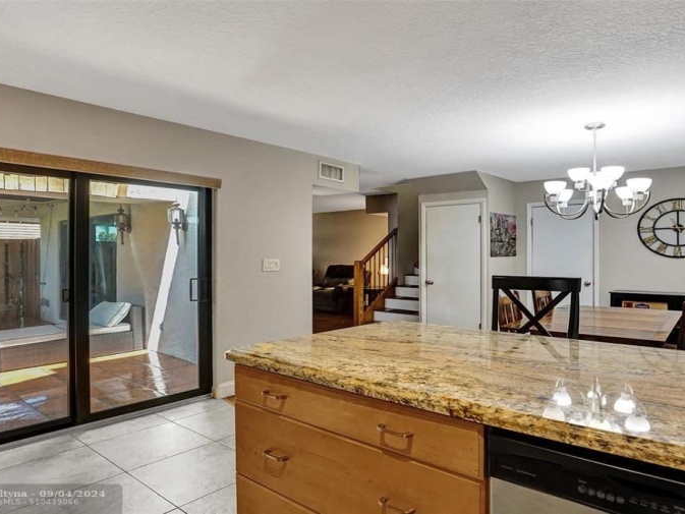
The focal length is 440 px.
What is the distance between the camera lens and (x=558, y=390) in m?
1.09

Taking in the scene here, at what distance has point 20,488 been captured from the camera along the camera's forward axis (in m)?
2.52

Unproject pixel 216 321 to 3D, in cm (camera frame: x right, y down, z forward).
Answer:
(-108, 56, 395)

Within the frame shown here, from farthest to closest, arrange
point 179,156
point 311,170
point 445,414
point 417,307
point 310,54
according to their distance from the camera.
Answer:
1. point 417,307
2. point 311,170
3. point 179,156
4. point 310,54
5. point 445,414

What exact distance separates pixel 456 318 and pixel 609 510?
509 cm

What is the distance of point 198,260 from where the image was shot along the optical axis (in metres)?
3.98

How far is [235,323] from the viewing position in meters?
4.06

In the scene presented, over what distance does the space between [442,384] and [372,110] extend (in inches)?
99.4

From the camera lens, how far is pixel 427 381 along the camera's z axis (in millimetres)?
1195

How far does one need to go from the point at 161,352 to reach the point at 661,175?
227 inches

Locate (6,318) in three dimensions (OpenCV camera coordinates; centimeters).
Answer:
(-222, 41, 314)

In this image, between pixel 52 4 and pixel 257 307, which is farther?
pixel 257 307

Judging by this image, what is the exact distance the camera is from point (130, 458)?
2.85 m

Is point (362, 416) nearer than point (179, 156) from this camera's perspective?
Yes

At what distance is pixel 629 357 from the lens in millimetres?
1420

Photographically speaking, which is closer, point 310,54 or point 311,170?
point 310,54

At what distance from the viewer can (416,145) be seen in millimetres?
4228

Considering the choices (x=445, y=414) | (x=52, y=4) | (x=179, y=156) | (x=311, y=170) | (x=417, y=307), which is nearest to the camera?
(x=445, y=414)

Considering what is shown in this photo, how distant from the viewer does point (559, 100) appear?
2895 millimetres

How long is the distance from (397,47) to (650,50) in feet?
4.30

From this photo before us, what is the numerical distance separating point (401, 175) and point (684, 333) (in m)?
3.92

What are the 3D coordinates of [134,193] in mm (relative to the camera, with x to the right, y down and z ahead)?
(-1636, -502, 3666)

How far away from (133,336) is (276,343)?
2.45m
